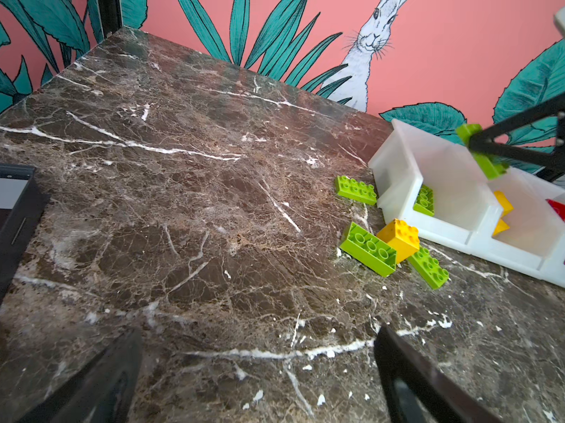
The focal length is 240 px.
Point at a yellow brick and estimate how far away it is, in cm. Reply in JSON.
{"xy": [508, 207], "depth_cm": 35.4}
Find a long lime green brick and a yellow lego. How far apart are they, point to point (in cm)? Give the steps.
Long lime green brick: at (362, 245), depth ≈ 29.2 cm
Yellow lego: at (397, 234), depth ≈ 29.1 cm
Offset in the image plane ≈ 4.5 cm
Depth offset = 29.2 − 29.1 = 0.1 cm
Total distance = √(offset in the image plane² + depth offset²) = √(4.5² + 0.1²) = 4.5 cm
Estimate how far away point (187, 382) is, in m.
0.180
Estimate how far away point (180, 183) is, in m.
0.291
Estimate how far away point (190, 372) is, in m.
0.184
